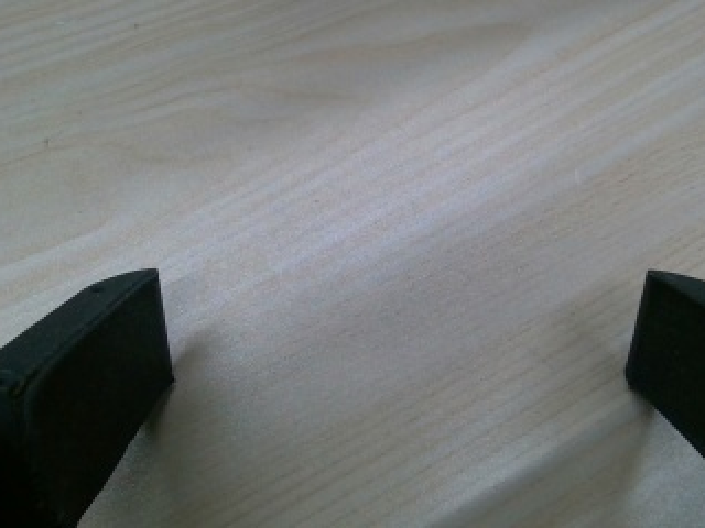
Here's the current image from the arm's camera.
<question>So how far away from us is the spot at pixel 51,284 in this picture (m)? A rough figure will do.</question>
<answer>0.11 m</answer>
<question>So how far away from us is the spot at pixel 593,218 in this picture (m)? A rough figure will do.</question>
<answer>0.12 m</answer>
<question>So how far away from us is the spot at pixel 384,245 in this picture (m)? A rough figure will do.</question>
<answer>0.12 m</answer>
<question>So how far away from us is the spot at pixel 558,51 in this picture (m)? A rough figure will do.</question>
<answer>0.14 m</answer>
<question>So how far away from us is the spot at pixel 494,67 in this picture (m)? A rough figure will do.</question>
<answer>0.14 m</answer>
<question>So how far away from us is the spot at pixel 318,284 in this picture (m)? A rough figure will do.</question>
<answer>0.11 m</answer>
